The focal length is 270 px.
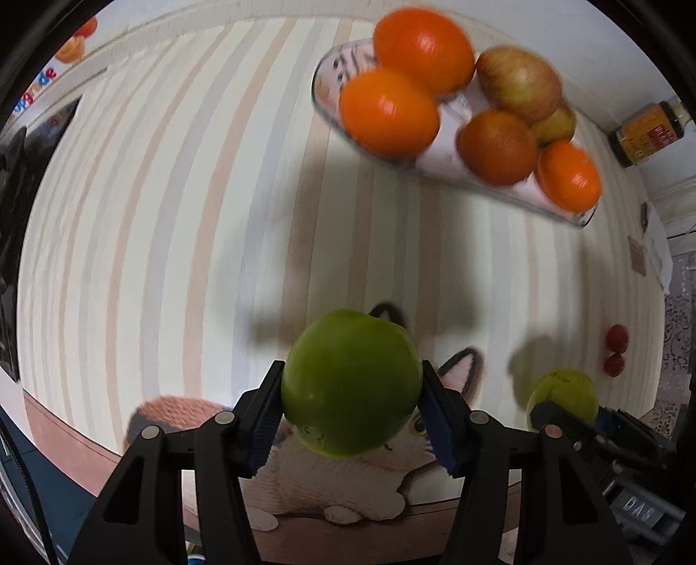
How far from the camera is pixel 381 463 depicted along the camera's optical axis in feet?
0.50

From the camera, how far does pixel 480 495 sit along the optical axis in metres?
0.04

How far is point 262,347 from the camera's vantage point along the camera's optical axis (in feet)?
0.50

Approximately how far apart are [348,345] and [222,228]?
0.401ft

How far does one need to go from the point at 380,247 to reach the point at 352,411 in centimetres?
11.0

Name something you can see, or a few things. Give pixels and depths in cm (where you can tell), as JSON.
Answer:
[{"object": "sauce bottle", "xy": [647, 132]}, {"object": "oval fruit plate", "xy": [440, 167], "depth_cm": 16.3}, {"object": "green apple", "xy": [350, 380], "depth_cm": 8.1}, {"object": "black stove", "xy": [13, 195]}]

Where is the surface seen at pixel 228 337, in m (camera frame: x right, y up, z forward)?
(-0.075, -0.026, 0.150)

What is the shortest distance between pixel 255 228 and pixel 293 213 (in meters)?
0.03

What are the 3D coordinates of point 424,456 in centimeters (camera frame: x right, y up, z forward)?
(5.2, -11.2, 15.7)

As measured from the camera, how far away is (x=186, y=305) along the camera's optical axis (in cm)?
14.9

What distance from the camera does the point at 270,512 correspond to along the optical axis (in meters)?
0.14

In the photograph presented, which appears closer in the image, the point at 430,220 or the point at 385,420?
the point at 385,420

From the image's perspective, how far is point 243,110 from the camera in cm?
16.2

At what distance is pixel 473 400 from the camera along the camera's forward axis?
16.4cm

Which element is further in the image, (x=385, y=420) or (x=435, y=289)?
(x=435, y=289)

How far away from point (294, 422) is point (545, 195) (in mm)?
242

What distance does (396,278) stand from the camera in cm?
16.4
